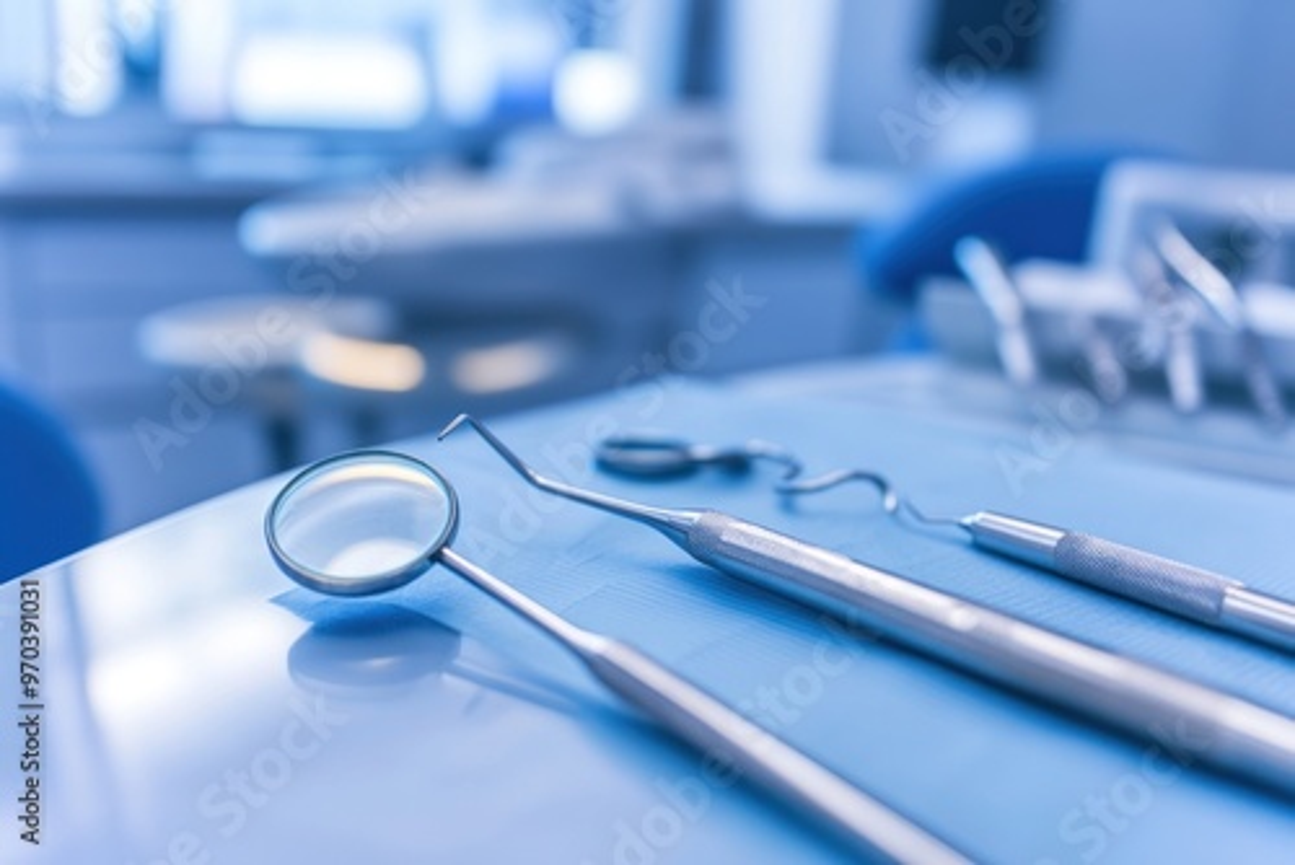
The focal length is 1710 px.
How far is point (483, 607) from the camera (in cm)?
20.1
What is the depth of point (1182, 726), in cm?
18.0
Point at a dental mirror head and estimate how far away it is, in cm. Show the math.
Position in the image: (361, 521)
Edge pixels: (268, 542), (457, 503)
Apparent span = sqrt((457 - 268)^2 + (542 - 503)^2) = 193 px
Actual span: about 2.3 cm
Depth = focal length * actual span / apparent span = 1710 * 2.3 / 193 = 20.4 cm
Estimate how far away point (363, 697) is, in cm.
18.8
